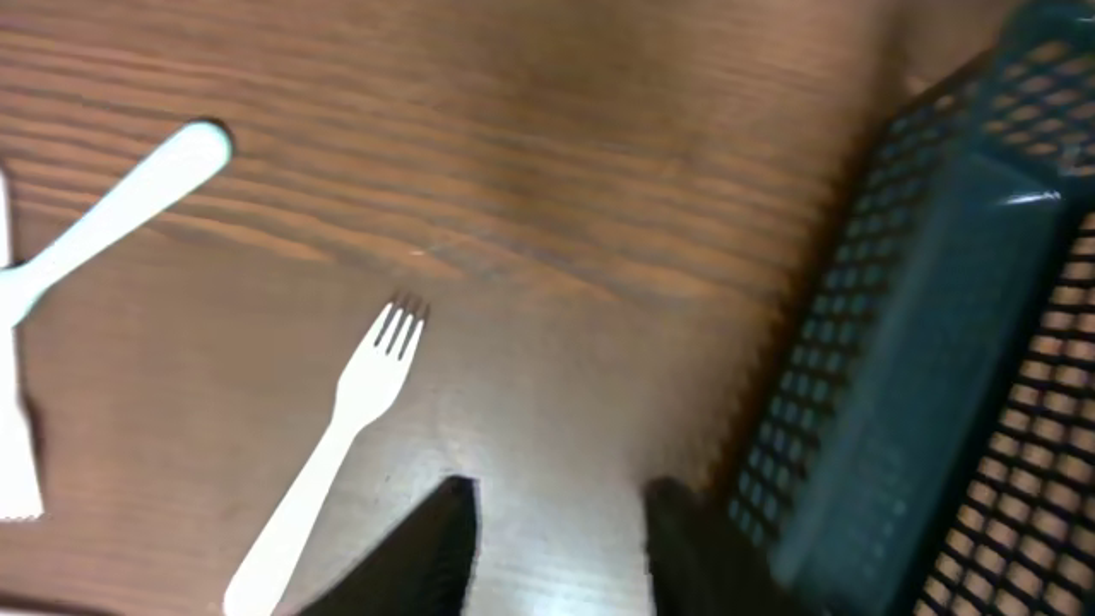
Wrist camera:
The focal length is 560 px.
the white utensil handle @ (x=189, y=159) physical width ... 2 centimetres.
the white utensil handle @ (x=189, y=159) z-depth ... 24 centimetres.
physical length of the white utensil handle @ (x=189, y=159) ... 10 centimetres.
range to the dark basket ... 27 centimetres.
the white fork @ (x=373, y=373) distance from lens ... 25 centimetres.
